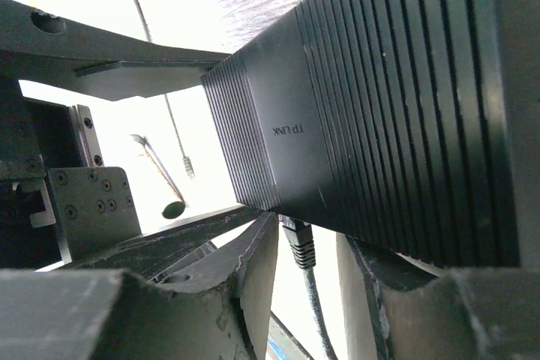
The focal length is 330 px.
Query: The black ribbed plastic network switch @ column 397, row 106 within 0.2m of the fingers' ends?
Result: yes
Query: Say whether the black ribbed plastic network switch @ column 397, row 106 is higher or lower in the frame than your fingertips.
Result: higher
